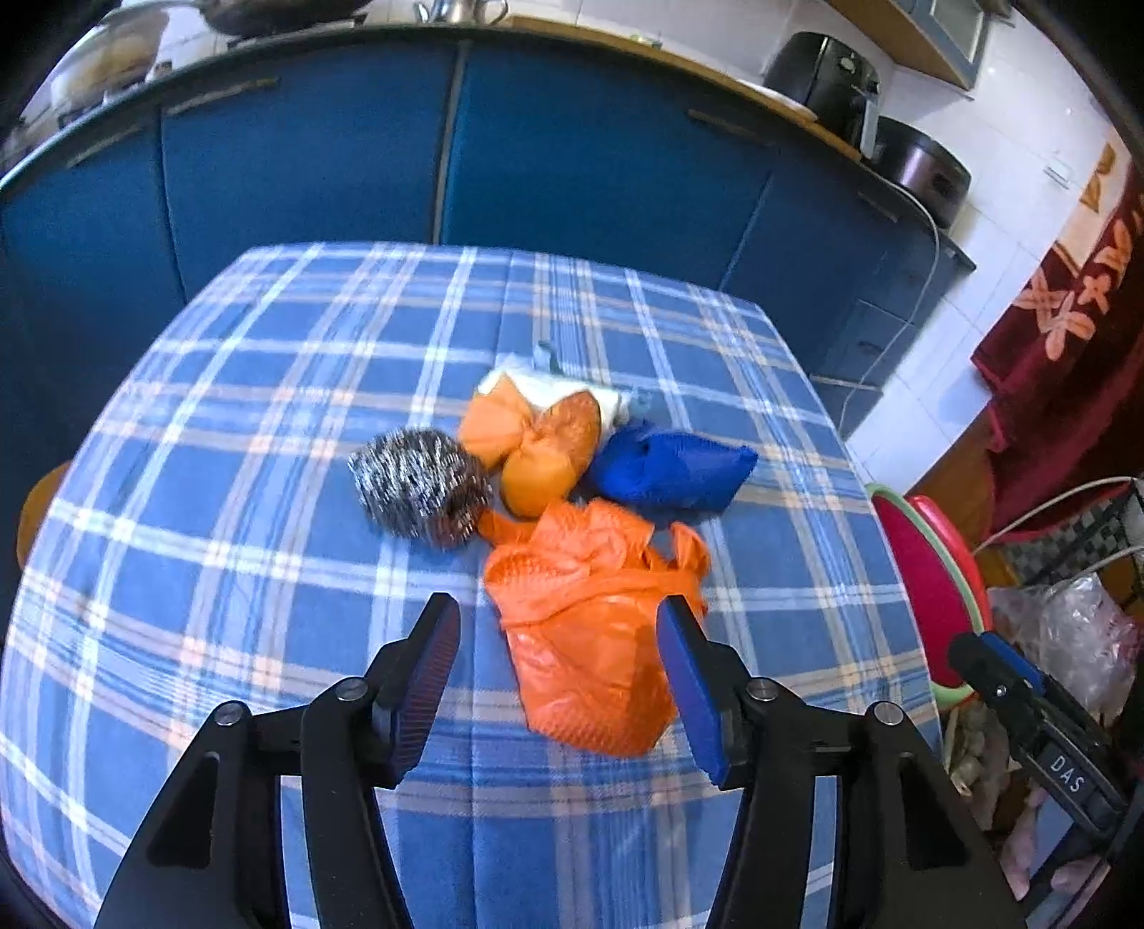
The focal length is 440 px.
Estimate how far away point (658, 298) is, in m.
0.37
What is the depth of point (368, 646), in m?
0.15
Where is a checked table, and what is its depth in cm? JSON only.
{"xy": [215, 544], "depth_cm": 15.4}
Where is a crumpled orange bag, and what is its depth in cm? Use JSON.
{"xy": [590, 629], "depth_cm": 13.9}
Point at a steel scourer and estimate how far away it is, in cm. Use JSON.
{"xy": [419, 490], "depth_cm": 15.4}
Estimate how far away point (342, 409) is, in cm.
21.6
